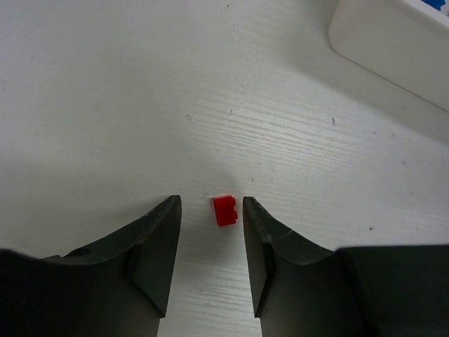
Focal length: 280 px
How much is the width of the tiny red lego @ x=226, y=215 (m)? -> Approximately 0.010 metres.
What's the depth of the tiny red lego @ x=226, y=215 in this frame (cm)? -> Looks like 15.5 centimetres.
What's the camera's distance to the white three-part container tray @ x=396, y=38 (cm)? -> 13.3 centimetres from the camera.
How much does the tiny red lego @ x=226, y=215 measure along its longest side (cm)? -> 1.7 centimetres.
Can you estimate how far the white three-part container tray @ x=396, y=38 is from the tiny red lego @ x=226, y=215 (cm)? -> ~12.5 centimetres
